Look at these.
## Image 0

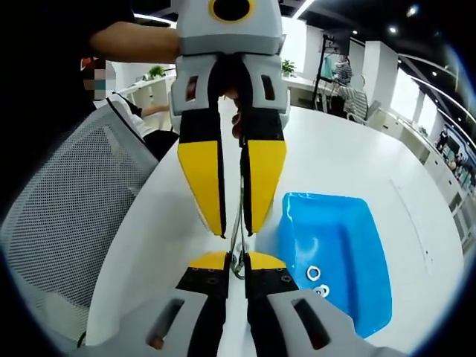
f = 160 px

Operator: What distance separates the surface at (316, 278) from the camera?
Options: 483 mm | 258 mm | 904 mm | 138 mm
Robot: 138 mm
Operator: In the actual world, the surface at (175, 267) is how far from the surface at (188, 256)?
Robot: 22 mm
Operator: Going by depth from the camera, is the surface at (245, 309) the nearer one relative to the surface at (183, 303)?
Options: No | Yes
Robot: No
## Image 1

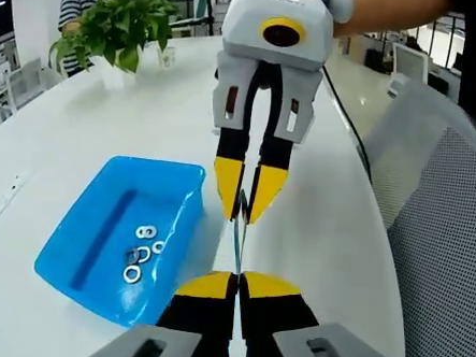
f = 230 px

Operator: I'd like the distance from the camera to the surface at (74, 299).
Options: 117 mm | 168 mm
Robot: 117 mm
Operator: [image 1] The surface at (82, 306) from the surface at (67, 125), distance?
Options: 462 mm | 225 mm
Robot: 462 mm
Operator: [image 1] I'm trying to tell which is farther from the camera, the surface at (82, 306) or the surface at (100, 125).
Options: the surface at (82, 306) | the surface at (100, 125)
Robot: the surface at (100, 125)
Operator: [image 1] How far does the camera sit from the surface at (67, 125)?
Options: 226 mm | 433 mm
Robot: 433 mm
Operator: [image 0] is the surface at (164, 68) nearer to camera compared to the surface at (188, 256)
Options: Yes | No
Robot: No
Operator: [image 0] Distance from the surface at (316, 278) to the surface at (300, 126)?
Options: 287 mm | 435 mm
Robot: 435 mm
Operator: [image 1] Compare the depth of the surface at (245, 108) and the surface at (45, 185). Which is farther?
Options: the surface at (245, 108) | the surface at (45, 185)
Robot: the surface at (45, 185)
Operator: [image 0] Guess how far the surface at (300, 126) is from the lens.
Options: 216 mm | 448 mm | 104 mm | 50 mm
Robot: 448 mm
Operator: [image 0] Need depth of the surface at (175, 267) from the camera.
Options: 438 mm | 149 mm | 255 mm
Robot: 149 mm
